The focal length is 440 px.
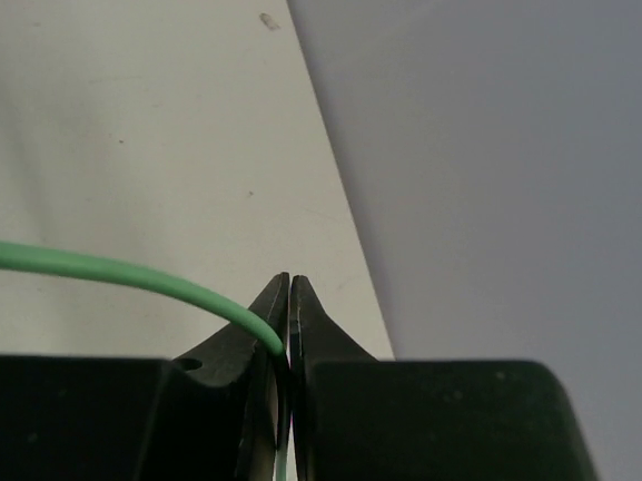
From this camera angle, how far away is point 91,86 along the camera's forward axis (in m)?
0.406

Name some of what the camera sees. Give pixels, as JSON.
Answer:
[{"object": "cable", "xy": [97, 267]}]

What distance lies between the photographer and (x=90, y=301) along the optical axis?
14.33 inches

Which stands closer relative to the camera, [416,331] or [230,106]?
[230,106]

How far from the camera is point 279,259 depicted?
519 mm

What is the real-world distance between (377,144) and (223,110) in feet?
0.697

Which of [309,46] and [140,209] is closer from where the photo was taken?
[140,209]

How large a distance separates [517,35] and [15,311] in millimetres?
536

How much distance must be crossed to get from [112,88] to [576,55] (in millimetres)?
457

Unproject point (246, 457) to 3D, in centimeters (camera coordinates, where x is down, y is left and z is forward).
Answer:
(3.2, 1.1, 6.4)

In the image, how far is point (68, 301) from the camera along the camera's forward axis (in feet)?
1.154

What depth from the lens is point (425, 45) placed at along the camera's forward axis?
527 mm

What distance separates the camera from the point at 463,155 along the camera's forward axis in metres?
0.522

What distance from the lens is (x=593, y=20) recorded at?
1.363 feet

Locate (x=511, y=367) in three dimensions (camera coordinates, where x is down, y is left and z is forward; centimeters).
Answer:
(1.0, -1.5, 3.6)

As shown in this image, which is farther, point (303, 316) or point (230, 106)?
point (230, 106)

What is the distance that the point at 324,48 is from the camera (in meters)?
0.624

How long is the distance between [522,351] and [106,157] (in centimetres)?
49.9
